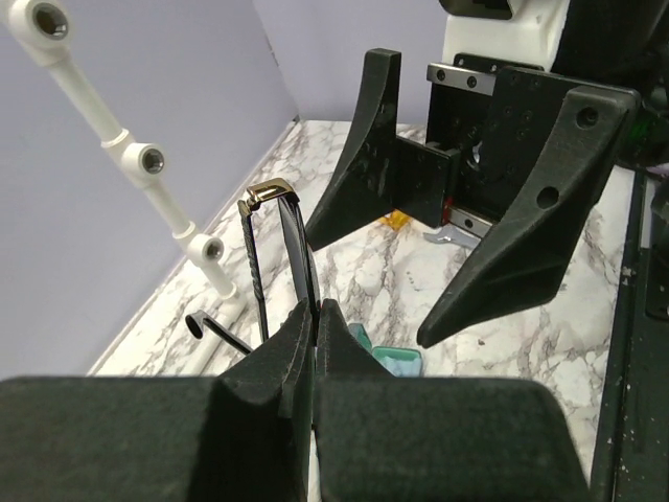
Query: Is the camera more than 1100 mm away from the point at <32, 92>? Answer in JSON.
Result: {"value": false}
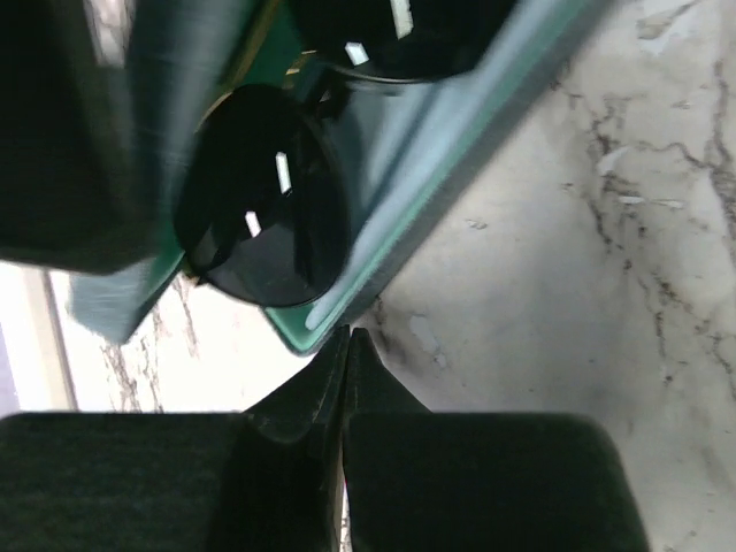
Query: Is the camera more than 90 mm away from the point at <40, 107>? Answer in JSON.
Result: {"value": false}
